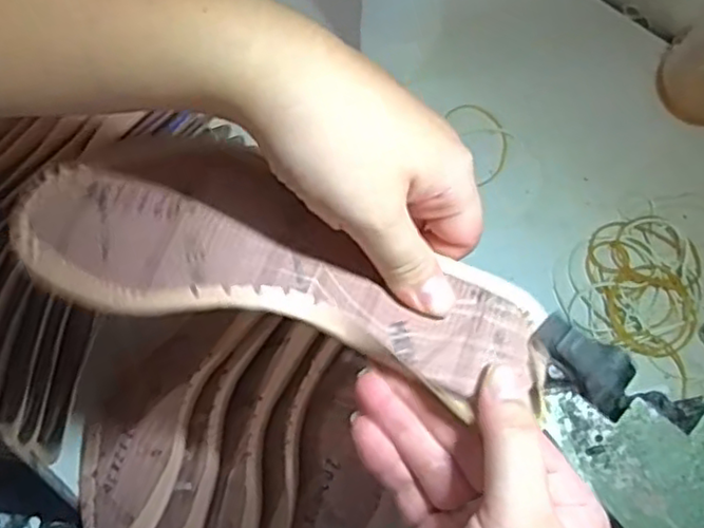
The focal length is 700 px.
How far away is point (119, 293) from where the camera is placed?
271 mm

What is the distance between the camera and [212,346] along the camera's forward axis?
0.44 m

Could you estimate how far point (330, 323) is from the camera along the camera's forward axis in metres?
0.28

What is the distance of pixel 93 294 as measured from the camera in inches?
10.82

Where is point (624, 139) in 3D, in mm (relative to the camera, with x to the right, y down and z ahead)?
(200, -91, 514)

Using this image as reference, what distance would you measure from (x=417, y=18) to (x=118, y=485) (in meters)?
0.35

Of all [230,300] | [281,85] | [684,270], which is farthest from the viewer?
[684,270]

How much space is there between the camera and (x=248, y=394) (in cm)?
42.9

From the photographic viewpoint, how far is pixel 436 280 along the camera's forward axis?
0.28m

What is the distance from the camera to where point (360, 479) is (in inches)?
15.95

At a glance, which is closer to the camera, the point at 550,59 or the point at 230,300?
the point at 230,300

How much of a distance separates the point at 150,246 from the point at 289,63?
3.74 inches

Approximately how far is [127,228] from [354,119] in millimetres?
107

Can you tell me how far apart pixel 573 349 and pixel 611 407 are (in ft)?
0.11

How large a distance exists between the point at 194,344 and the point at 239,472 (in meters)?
0.09

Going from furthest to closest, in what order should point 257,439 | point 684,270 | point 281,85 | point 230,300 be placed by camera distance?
1. point 684,270
2. point 257,439
3. point 230,300
4. point 281,85

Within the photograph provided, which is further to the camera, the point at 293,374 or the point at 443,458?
the point at 293,374

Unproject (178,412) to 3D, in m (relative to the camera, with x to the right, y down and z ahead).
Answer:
(-0.102, 0.088, 0.417)

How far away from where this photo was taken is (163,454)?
41.4 cm

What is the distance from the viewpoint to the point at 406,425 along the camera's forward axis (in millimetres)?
274

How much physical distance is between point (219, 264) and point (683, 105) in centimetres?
39.5

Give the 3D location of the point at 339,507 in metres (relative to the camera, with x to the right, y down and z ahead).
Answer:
(-0.007, 0.141, 0.406)

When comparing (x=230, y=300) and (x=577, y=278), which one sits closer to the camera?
(x=230, y=300)
